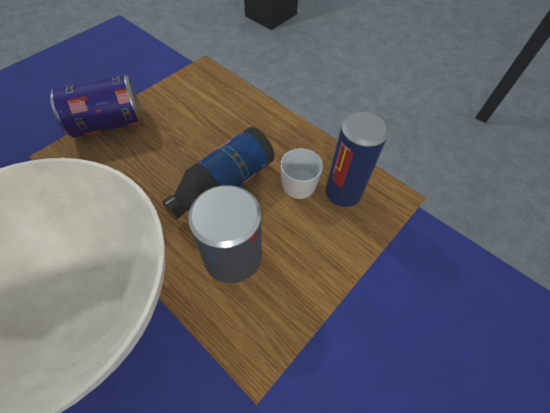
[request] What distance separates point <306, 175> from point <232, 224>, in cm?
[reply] Around 19.7 centimeters.
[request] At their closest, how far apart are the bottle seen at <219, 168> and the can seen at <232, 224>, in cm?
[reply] Around 3.2 centimeters.
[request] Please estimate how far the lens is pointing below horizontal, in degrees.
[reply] Around 58 degrees.
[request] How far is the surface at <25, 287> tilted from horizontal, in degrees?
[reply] Around 46 degrees.
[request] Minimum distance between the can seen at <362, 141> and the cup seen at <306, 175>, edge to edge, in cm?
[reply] Around 1.0 centimeters.
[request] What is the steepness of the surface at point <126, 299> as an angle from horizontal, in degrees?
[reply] Around 45 degrees.
